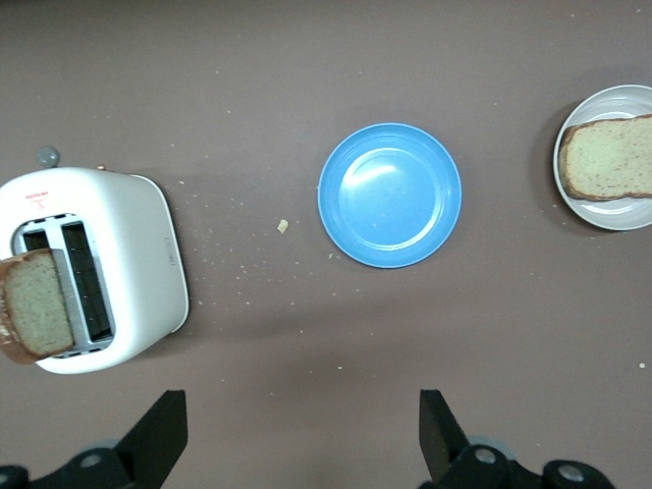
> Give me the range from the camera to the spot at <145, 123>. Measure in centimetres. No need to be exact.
56 centimeters
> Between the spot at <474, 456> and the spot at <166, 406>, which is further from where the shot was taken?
the spot at <166, 406>
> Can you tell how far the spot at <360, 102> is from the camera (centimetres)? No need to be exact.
56 centimeters
